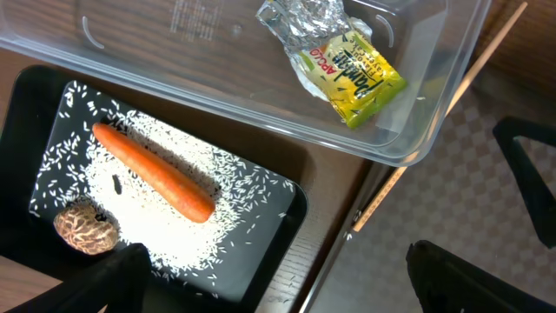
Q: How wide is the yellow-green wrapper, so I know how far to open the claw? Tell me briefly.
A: Just about 6.8 cm.
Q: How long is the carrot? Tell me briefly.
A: About 13.8 cm, I think.
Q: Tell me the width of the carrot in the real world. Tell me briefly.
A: 2.4 cm wide.
